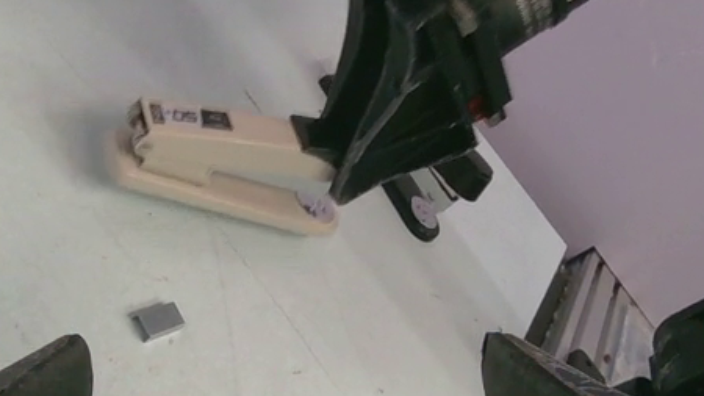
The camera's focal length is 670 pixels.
how much further forward from the gripper tips to the beige stapler located at (218, 160)
In inches, please. Round it. Answer: 7
Align with the beige stapler located at (218, 160): left or right? Answer: left
